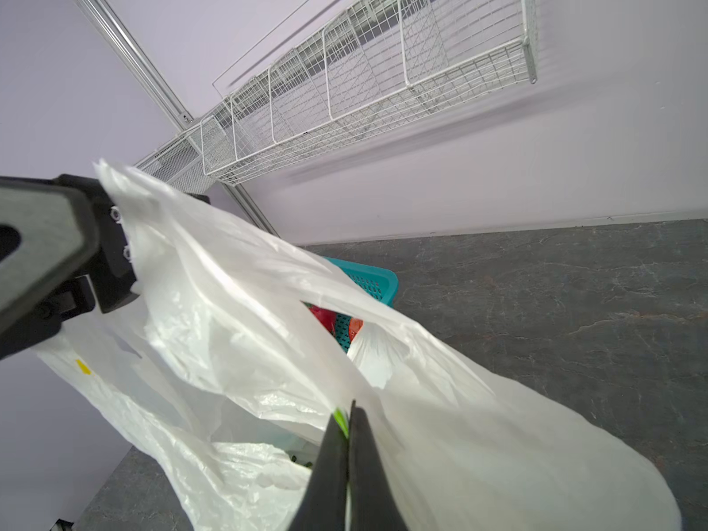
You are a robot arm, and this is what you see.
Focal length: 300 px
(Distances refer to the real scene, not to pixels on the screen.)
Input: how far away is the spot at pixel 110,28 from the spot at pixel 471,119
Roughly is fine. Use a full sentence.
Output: A straight line from the spot at pixel 471,119 to the spot at pixel 110,28 would be 782 millimetres long.
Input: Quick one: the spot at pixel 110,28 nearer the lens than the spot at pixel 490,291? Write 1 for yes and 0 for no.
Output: 0
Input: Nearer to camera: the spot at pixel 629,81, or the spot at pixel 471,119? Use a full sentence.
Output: Of the two, the spot at pixel 629,81 and the spot at pixel 471,119, the one nearest the camera is the spot at pixel 629,81.
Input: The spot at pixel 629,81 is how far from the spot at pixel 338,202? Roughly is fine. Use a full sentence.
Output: The real-world distance between the spot at pixel 338,202 and the spot at pixel 629,81 is approximately 522 millimetres.
